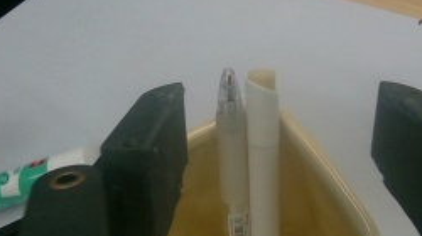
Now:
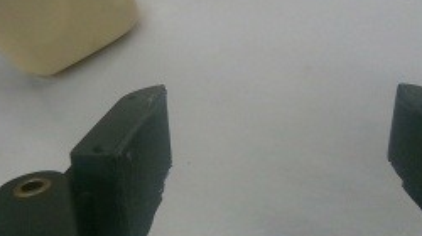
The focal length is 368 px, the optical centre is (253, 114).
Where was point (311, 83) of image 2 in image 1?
out of view
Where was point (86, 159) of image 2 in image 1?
on the gripper
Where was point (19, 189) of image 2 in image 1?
on the gripper
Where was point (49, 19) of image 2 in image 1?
out of view
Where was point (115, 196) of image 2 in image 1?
on the gripper
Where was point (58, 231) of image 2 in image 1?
on the gripper
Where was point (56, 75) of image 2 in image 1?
out of view
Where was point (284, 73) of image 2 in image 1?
out of view
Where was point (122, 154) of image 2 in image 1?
on the gripper
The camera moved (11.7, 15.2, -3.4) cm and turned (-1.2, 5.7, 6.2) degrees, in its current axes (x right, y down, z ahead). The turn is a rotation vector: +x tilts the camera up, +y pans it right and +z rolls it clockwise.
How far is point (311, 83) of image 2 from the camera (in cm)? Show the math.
Same point in image 1: out of view, so can't triangulate
Estimated depth ≈ 20.0 cm
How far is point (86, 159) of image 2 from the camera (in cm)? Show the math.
Same point in image 1: it moves with the camera, so can't triangulate
Estimated depth ≈ 7.0 cm
